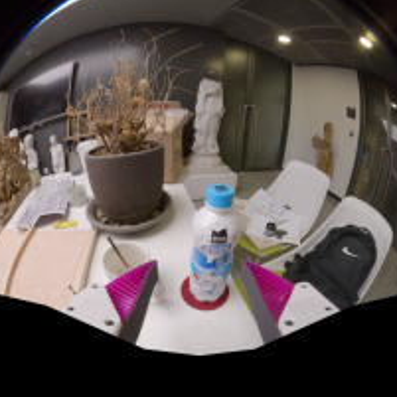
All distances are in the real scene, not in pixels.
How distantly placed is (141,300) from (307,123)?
12.997 feet

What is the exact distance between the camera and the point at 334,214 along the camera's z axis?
24.91 inches

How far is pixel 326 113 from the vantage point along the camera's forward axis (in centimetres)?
227.1

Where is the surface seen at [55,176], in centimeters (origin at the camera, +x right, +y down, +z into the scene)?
(-86.5, -13.2, 76.7)

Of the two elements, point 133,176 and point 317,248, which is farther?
point 317,248

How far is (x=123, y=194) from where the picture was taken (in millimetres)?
384

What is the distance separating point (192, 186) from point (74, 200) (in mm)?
1675

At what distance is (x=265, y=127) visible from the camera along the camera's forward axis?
312.2cm

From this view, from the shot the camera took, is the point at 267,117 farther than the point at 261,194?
Yes

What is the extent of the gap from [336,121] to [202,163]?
2.67 meters

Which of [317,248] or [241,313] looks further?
[317,248]

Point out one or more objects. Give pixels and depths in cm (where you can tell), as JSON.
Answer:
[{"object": "red coaster", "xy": [204, 305], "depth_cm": 26.2}, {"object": "capped water bottle", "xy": [214, 250]}, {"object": "dark pot", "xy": [125, 176], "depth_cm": 36.5}, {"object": "white statue", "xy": [208, 117], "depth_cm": 193.6}, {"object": "dried brown plant", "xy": [121, 101]}, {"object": "black bag", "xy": [341, 261], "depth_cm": 44.3}]

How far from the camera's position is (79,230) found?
0.40 metres

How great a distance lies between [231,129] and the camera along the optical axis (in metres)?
2.93

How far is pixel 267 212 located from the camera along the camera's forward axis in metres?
1.07

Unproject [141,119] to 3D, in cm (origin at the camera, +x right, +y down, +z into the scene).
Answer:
(-15.0, -20.5, 39.9)

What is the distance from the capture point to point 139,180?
1.271 feet

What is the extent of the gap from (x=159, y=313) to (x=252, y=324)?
0.528 ft
